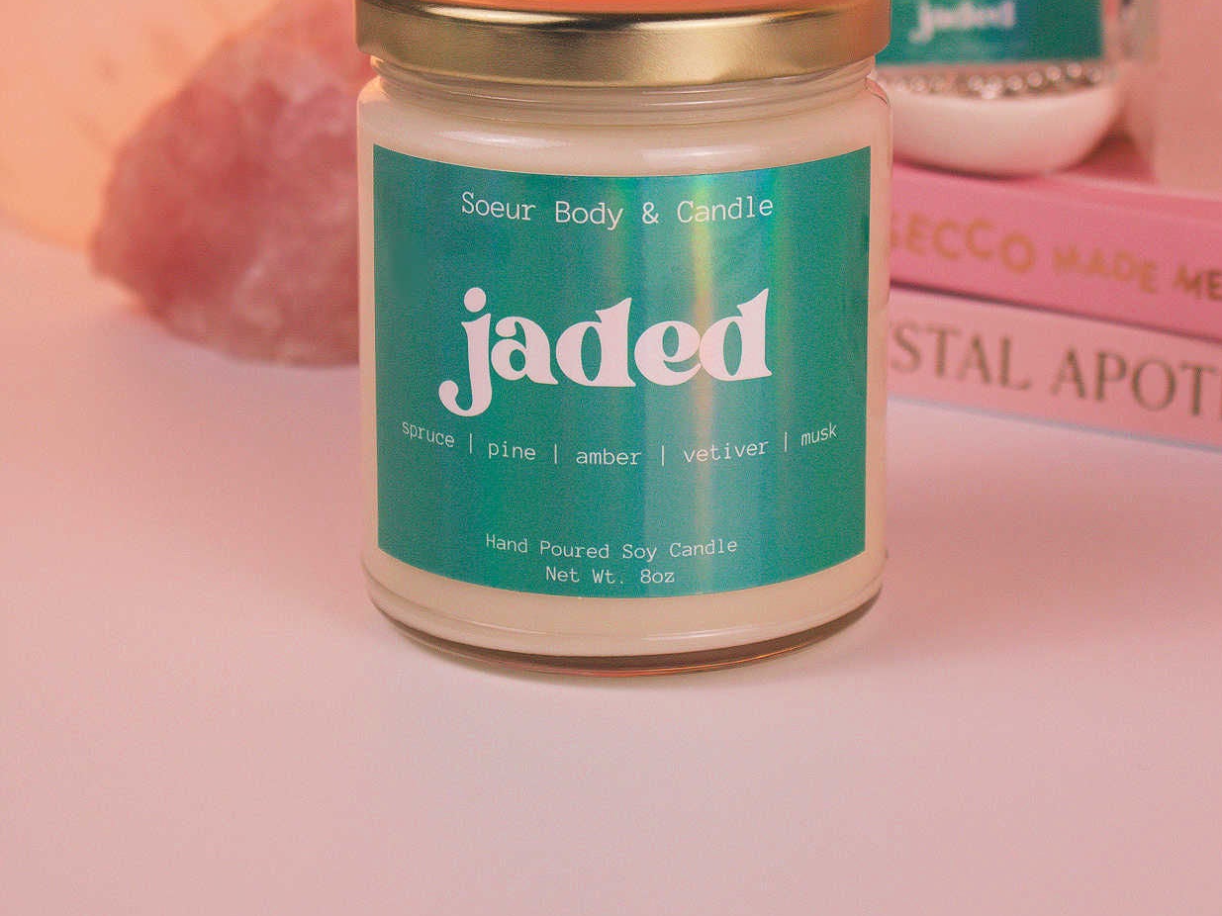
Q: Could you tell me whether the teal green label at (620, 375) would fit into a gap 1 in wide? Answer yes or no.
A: no
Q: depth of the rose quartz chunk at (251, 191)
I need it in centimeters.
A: about 56.6 cm
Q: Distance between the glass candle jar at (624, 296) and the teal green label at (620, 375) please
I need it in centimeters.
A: about 1.0 cm
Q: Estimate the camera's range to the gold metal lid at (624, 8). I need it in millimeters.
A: about 417 mm
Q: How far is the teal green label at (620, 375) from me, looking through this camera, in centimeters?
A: about 42.2 cm
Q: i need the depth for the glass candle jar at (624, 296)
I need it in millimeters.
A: about 422 mm
